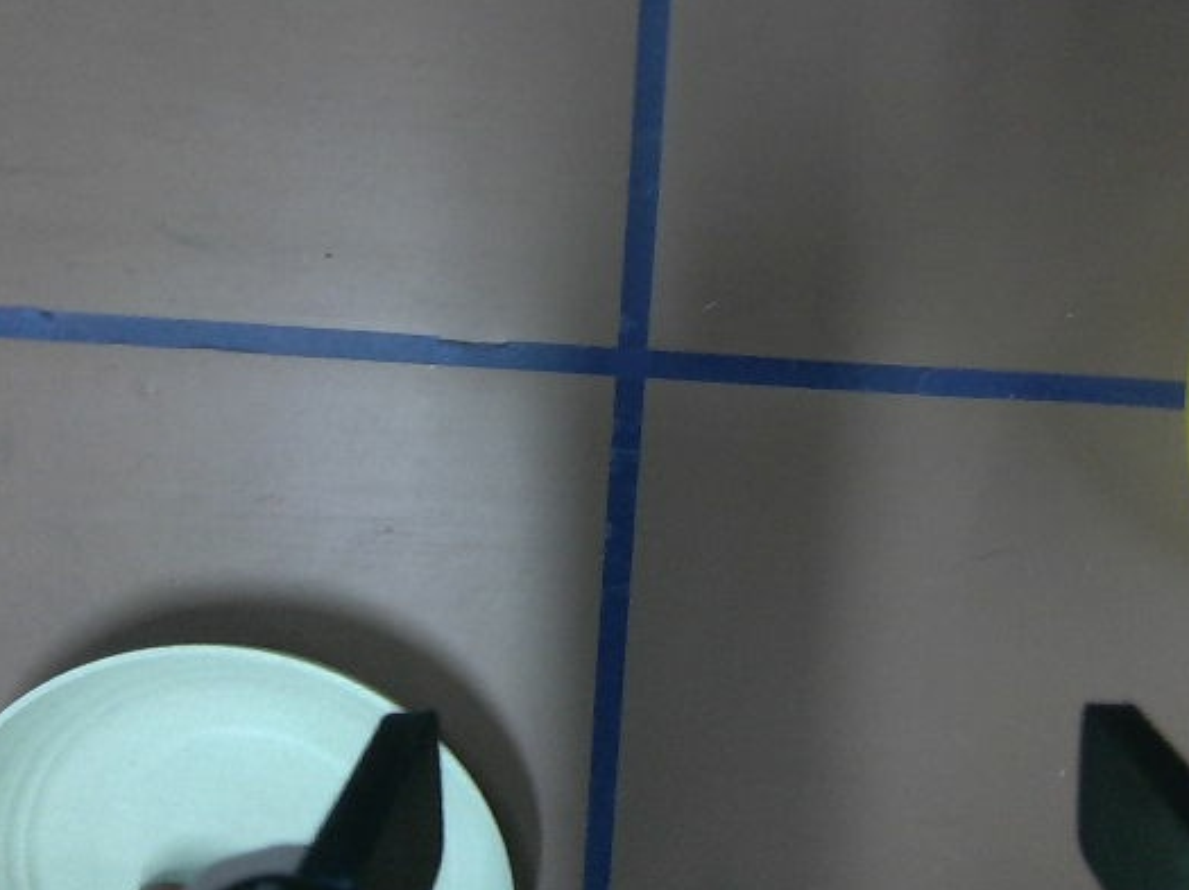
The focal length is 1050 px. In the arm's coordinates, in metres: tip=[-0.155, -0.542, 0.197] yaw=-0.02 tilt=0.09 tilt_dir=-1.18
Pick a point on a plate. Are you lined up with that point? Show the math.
Plate: at (168, 784)
Spot straight below the gripper: (686, 415)
Error right in the image ≈ -0.184 m
Error up in the image ≈ -0.131 m
Image right, in the arm's axes = (cos(yaw), sin(yaw)) = (cos(-0.02), sin(-0.02)) = (1.000, -0.020)
Image up, in the arm's axes = (-sin(yaw), cos(yaw)) = (0.020, 1.000)
Move = error right * image right + error up * image up = -0.184 * (1.000, -0.020) + (-0.131) * (0.020, 1.000) = (-0.187, -0.127) m
New position = tip + move = (-0.155, -0.542) + (-0.187, -0.127) = (-0.342, -0.669) m
Length of the move = sqrt((-0.187)^2 + (-0.127)^2) = 0.226 m
Lined up (within 0.02 m)? 0.226 >= 0.02, so no
